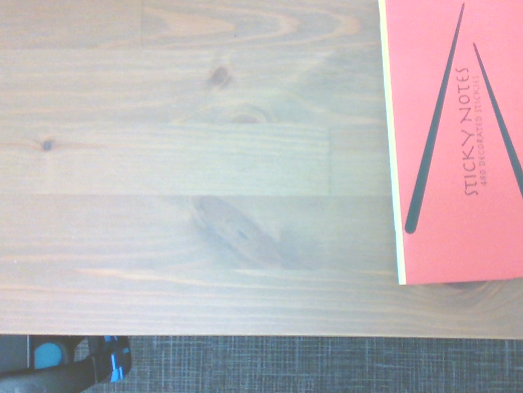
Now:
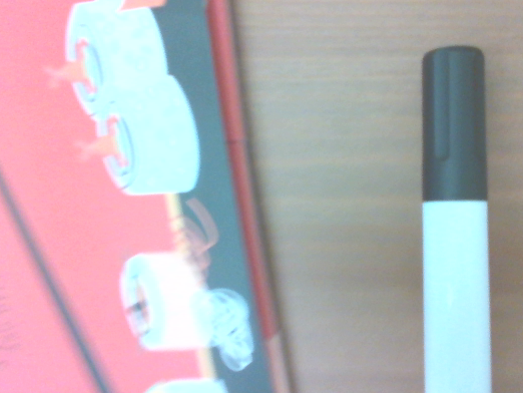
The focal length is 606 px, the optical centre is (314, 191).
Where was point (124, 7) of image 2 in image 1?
out of view
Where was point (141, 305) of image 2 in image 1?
out of view
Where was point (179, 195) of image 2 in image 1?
out of view
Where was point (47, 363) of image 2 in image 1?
[506, 188]
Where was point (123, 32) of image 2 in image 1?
out of view
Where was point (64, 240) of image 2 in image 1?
out of view
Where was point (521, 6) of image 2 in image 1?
out of view
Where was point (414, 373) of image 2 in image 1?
out of view
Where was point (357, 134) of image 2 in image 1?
out of view
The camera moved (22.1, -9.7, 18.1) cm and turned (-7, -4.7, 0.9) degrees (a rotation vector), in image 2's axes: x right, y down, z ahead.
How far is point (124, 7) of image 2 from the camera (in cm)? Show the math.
Match in image 1: out of view, so can't triangulate
Depth ≈ 15.1 cm
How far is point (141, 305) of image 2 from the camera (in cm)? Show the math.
Match in image 1: out of view, so can't triangulate
Depth ≈ 16.7 cm
